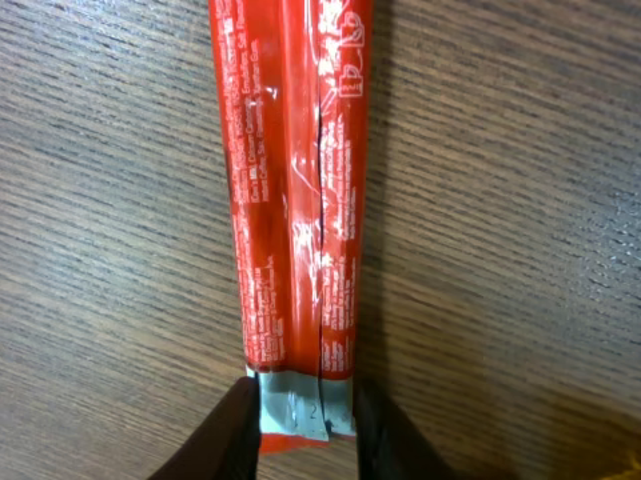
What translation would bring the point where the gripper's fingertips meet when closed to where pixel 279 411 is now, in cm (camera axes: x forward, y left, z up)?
(0.3, 0.6, -0.4)

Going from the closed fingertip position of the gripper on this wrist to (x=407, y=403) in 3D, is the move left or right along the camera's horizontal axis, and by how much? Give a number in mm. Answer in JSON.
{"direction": "right", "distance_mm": 26}

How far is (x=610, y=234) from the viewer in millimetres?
91

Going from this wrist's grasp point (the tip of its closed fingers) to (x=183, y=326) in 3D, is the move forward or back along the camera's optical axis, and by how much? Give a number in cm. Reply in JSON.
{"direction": "forward", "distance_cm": 1.9}

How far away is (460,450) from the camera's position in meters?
0.118

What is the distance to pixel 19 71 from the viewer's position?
0.094m

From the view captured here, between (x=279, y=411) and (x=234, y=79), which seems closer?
(x=234, y=79)

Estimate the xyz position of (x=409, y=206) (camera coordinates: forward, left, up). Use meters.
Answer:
(0.094, -0.019, 0.007)

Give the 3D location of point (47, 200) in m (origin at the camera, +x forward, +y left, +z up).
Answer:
(0.105, 0.068, 0.010)

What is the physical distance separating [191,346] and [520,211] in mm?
88

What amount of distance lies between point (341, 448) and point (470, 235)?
7.2 centimetres

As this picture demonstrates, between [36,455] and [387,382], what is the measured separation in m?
0.123

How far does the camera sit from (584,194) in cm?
8.9

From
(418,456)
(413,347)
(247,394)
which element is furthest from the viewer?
(413,347)

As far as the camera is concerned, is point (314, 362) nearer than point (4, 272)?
Yes

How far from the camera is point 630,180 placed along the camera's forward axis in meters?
0.087

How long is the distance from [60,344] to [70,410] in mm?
25

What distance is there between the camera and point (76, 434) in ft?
0.445

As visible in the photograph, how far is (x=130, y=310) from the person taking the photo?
11.4cm

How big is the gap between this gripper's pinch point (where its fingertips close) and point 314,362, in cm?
0.8

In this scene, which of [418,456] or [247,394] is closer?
[418,456]

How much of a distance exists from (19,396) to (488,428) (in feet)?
0.459

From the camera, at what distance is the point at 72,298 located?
0.378 feet

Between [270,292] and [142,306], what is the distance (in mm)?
45

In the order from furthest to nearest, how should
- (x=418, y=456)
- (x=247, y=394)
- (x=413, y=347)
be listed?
(x=413, y=347) → (x=247, y=394) → (x=418, y=456)

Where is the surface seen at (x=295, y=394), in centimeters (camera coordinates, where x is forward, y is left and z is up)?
(9.7, 0.6, -3.5)

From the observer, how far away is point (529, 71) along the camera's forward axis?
8.2 centimetres
